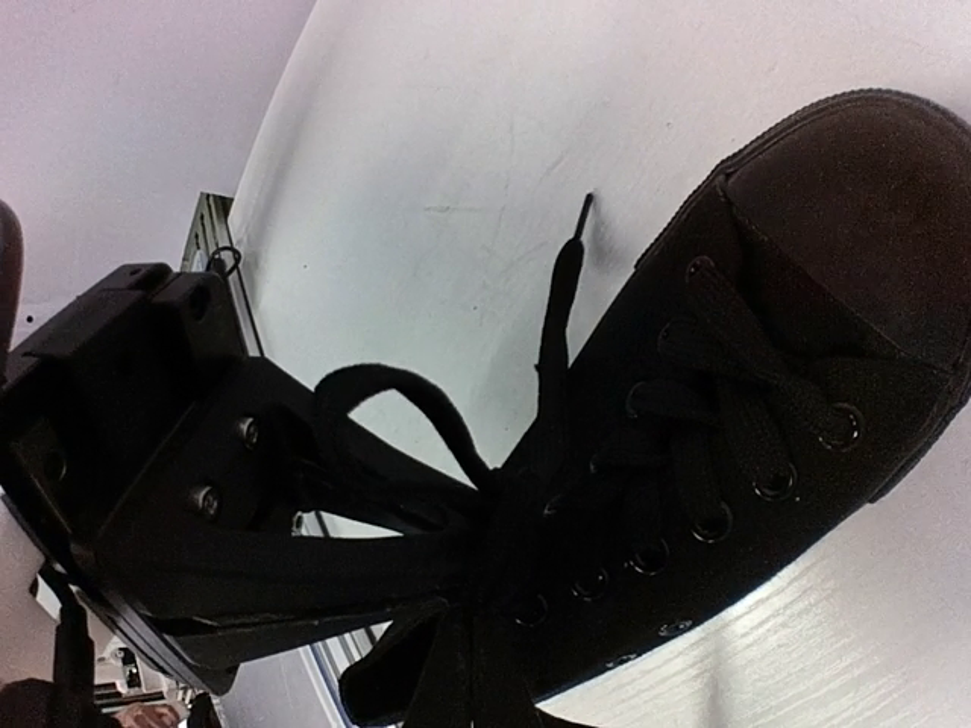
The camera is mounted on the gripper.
The camera's distance to the shoe @ (774,367) comes out to 90 mm.
Aiming the tool tip at the shoe @ (774,367) without moving forward requires 56 mm right and 47 mm up.
